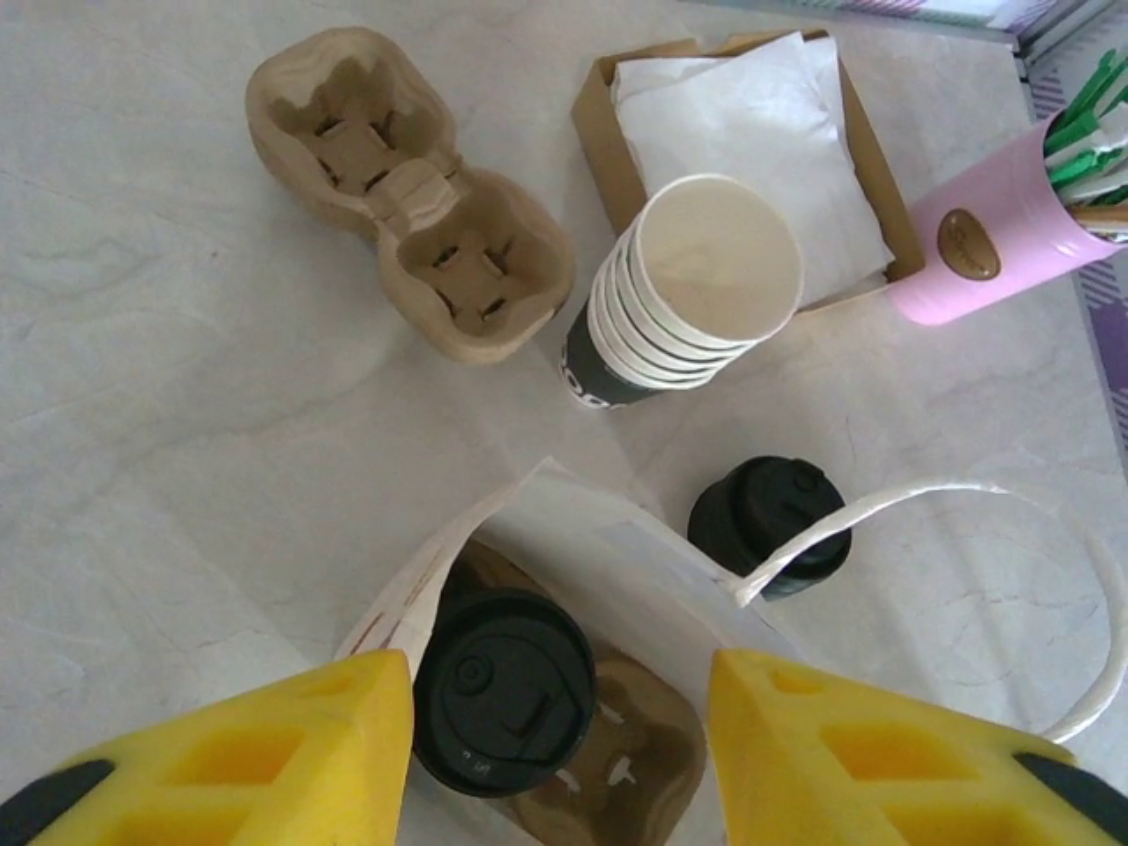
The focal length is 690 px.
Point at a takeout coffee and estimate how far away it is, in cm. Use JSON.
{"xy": [503, 690], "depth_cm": 29.3}
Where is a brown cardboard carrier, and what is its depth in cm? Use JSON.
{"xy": [626, 776], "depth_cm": 42.9}
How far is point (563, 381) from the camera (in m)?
0.483
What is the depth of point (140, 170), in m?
0.433
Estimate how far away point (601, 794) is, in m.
0.429
